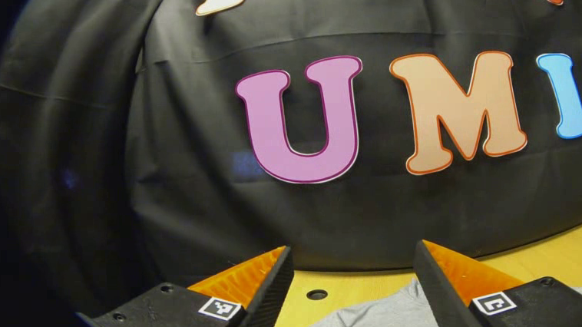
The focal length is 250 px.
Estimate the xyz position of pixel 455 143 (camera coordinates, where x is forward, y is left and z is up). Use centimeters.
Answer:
(46.5, -37.1, 4.4)

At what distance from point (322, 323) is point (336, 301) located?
4.02 inches

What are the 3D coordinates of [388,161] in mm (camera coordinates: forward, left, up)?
(533, -224, 2)

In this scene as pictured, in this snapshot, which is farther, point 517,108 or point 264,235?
point 264,235

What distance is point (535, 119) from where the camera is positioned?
0.373 meters

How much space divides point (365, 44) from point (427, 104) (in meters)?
0.225

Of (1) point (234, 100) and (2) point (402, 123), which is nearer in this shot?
(2) point (402, 123)

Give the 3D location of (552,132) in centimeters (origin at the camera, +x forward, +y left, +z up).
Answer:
(35.0, -65.1, 6.8)

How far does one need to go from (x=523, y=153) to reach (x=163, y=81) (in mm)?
1043

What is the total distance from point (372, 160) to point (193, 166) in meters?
0.489

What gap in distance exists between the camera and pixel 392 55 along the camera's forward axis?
1.610 ft

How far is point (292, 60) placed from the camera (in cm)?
57.2

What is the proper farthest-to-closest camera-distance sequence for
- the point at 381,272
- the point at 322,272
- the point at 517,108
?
the point at 322,272 > the point at 381,272 > the point at 517,108

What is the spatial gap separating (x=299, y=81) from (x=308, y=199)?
332mm

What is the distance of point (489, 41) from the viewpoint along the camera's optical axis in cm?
39.9

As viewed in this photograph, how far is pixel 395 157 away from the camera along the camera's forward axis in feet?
1.724

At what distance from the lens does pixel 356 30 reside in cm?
51.1

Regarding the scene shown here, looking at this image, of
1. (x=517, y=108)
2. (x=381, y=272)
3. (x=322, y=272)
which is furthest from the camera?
(x=322, y=272)

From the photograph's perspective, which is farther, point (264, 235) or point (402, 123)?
point (264, 235)

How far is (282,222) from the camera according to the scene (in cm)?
64.0

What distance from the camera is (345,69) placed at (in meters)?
0.524

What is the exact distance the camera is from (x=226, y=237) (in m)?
0.686

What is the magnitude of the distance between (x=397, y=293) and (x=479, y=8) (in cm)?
87.4
